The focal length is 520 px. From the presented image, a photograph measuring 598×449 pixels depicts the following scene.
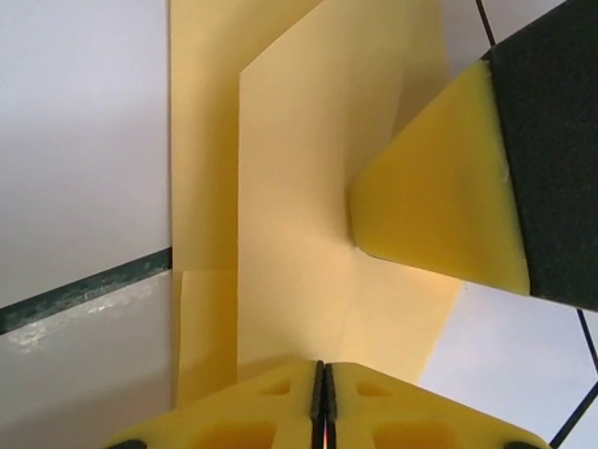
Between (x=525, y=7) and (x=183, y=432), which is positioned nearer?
(x=183, y=432)

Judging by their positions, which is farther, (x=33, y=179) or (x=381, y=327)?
(x=381, y=327)

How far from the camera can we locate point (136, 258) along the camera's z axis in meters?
0.10

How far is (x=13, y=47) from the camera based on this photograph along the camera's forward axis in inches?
3.54

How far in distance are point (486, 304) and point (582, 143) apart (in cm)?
9.9

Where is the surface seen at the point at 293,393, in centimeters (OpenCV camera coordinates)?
(-0.1, 2.5, 7.9)

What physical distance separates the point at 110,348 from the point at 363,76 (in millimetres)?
92

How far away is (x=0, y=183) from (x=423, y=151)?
7.1 centimetres

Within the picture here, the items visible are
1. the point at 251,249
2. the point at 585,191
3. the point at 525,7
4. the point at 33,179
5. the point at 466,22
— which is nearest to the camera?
the point at 585,191

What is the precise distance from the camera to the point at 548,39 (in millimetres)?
68

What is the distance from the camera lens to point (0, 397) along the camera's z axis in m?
0.08

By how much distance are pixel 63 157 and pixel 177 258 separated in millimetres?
28

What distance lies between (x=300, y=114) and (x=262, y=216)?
0.092ft

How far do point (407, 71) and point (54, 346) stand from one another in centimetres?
11.7

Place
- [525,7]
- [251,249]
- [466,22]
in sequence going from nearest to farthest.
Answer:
1. [251,249]
2. [466,22]
3. [525,7]

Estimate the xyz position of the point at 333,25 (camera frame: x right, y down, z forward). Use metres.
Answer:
(0.009, -0.053, 0.134)

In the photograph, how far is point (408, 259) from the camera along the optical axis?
100 millimetres

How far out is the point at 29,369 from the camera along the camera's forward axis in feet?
0.28

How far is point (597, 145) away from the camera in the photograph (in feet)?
0.21

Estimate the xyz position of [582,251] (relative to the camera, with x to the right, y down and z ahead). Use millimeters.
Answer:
(38, 4, 68)

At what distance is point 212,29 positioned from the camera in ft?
0.37

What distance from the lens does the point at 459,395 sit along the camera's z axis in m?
0.14
